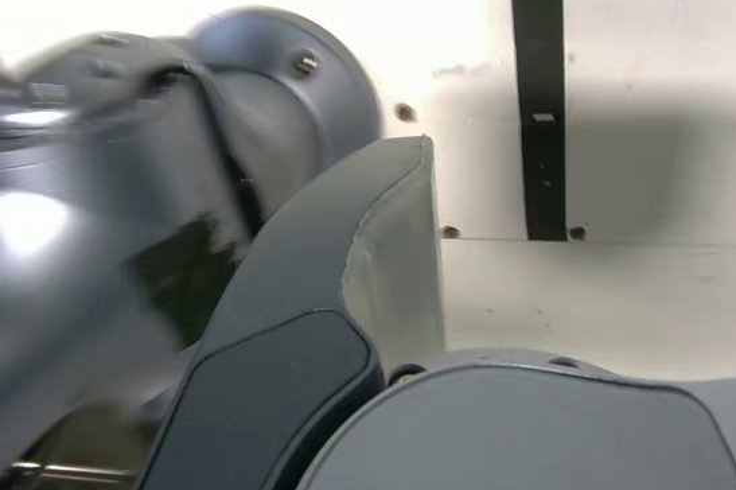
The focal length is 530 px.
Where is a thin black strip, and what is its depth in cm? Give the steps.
Location: (538, 69)
Opposite edges: (517, 76), (564, 75)
Span in the image = √((564 - 517)² + (76 - 75)²) = 47 px
True span ≈ 2.0 cm
Depth = focal length · true span / span in the image = 530 · 2.0 / 47 = 22.6 cm
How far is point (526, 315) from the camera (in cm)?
29.8
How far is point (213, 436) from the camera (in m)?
0.06
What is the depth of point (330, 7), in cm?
22.5
